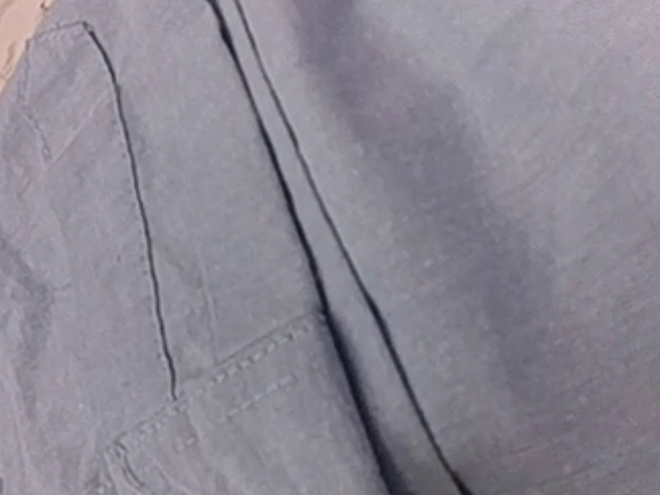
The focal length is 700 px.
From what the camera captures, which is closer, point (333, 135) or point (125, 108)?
point (333, 135)

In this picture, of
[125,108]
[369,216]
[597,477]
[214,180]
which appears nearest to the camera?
[597,477]

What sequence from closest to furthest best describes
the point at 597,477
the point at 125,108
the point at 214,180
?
the point at 597,477
the point at 214,180
the point at 125,108

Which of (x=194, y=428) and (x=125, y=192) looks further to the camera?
(x=125, y=192)

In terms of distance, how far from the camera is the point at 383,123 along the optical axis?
0.11 metres

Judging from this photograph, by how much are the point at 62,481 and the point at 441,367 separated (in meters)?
0.11

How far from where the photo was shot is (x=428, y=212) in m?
0.10

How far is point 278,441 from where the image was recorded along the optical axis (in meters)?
0.11

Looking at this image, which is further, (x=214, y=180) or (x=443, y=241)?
(x=214, y=180)

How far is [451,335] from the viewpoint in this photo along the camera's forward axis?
0.318ft

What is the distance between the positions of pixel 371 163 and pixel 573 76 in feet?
0.11

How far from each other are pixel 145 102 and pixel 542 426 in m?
0.11

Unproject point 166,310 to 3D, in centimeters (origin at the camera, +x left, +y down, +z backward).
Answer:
(3.3, 1.2, -13.7)

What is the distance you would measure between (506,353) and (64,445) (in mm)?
118

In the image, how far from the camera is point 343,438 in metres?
0.10

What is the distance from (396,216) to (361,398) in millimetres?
28

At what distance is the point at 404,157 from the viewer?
0.11 meters

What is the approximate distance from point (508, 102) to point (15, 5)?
0.27m

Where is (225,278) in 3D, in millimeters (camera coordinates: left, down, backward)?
(19, 5, -127)

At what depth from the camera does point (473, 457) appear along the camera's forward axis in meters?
0.09

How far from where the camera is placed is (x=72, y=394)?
0.16m

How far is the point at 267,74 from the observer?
0.419 ft

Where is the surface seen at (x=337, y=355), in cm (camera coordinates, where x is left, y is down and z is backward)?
(-0.1, 1.7, -10.8)
